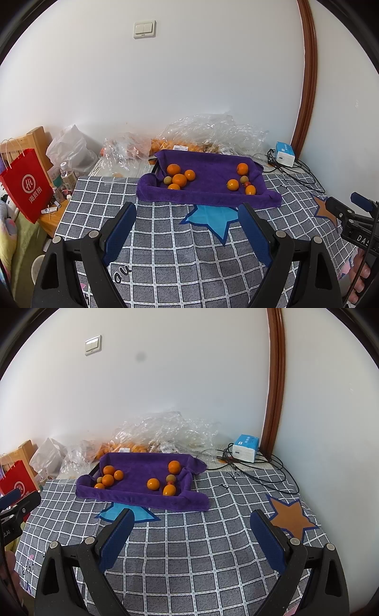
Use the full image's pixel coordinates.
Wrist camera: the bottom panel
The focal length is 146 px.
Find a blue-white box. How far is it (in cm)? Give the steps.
Pixel: (245, 448)
Opposite edges: (232, 444), (257, 451)
Apparent span = √((257 - 232)² + (451 - 444)²) = 26 px
Actual span ≈ 9.4 cm
Depth = focal length × actual span / apparent span = 146 × 9.4 / 26 = 52.8 cm
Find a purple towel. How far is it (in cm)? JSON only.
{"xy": [141, 466], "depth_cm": 48.1}
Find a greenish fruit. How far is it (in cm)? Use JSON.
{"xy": [171, 478], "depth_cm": 40.4}
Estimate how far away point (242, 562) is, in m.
0.22
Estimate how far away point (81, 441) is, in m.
0.47
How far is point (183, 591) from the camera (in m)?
0.18
